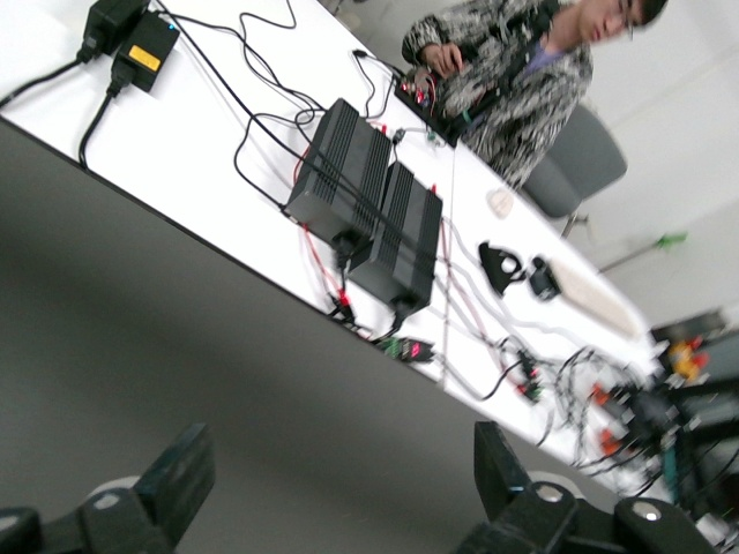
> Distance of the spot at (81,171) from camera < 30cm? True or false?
false
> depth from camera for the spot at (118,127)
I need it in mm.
The depth is 489mm.
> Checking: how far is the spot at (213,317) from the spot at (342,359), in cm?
It's about 16.7cm.
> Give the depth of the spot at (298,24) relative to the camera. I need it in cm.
Its depth is about 83.4cm.
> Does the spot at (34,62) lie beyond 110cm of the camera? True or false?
false
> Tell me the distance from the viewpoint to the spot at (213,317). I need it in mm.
Estimated at 464mm.
